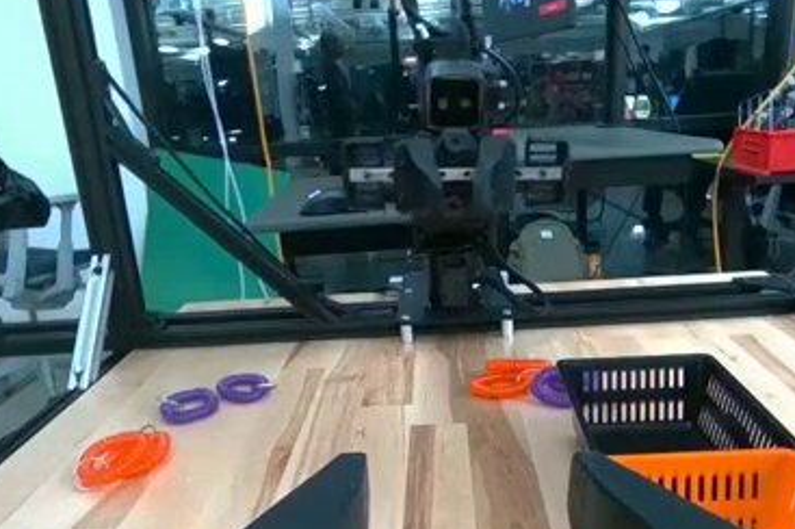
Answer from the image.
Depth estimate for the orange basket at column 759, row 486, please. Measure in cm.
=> The picture puts the orange basket at column 759, row 486 at a depth of 36.4 cm.
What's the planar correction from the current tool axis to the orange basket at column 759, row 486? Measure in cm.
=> To line the gripper up with the orange basket at column 759, row 486 in its own frame, it should move 17.2 cm right and 13.3 cm down.
